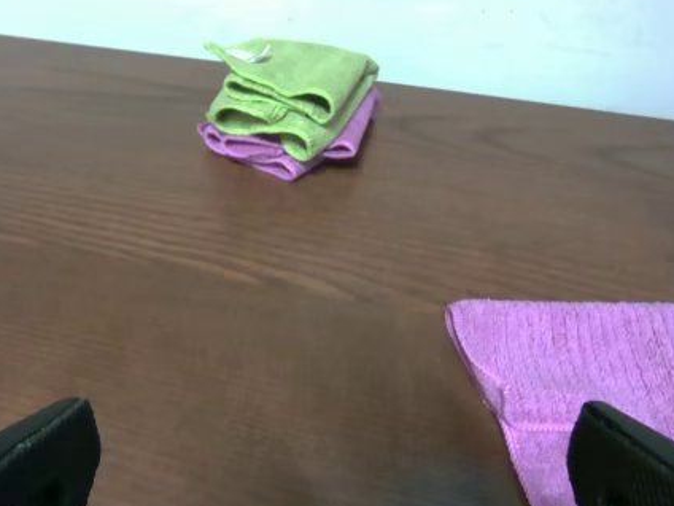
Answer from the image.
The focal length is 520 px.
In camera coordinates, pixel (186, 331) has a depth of 30.5 centimeters.
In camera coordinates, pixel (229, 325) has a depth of 31.1 centimeters.
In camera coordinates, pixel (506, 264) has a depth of 36.7 centimeters.
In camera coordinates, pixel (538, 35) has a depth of 56.6 centimeters.
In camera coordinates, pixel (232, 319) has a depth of 31.4 centimeters.
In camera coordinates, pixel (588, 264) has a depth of 37.1 centimeters.
